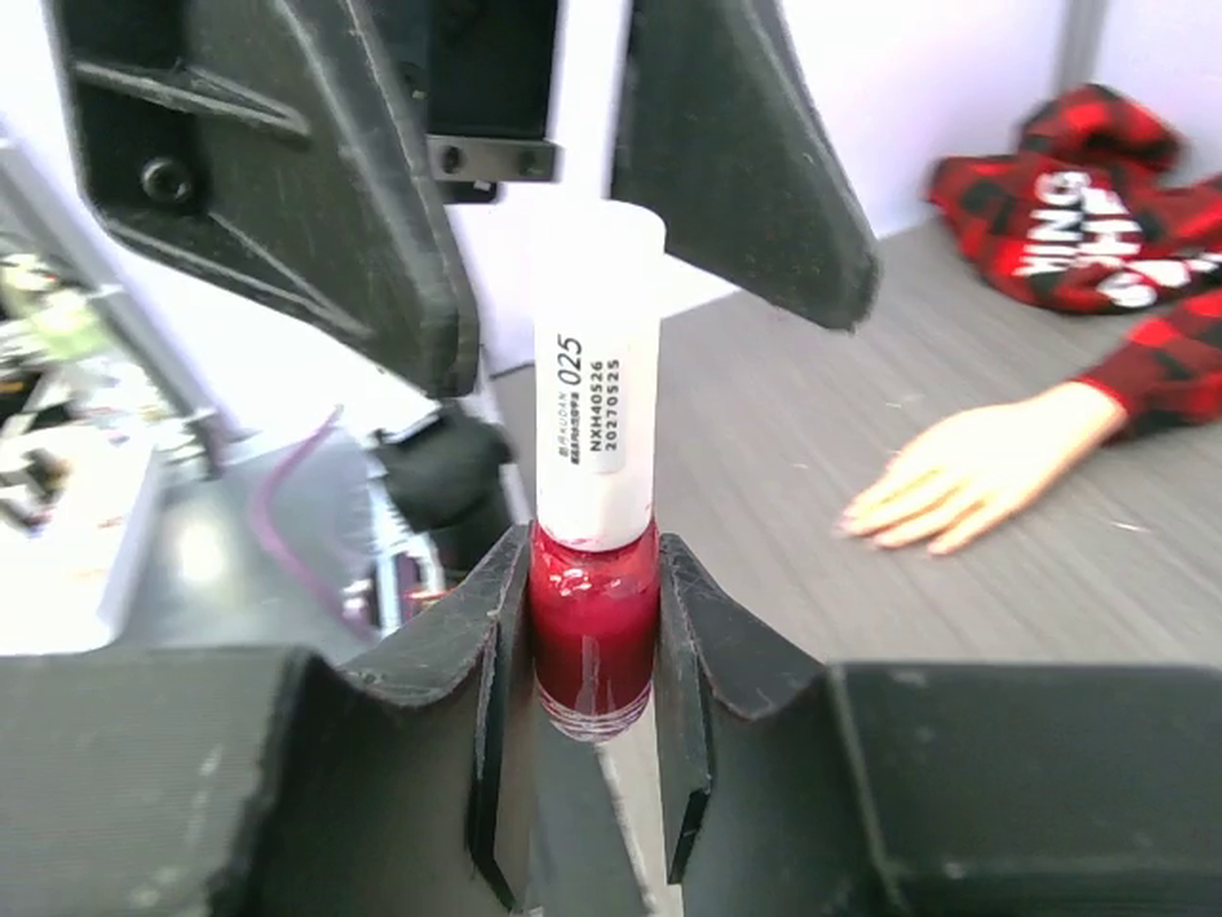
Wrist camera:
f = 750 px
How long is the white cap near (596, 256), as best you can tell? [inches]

I make the white cap near (596, 256) about 1.8 in.

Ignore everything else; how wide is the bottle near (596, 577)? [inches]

About 0.6 in, judging by the image.

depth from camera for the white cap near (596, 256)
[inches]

It's roughly 3.2 in from the lens.

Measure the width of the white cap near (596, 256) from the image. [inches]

0.6 in wide.

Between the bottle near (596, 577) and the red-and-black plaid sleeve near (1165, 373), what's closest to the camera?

That would be the bottle.

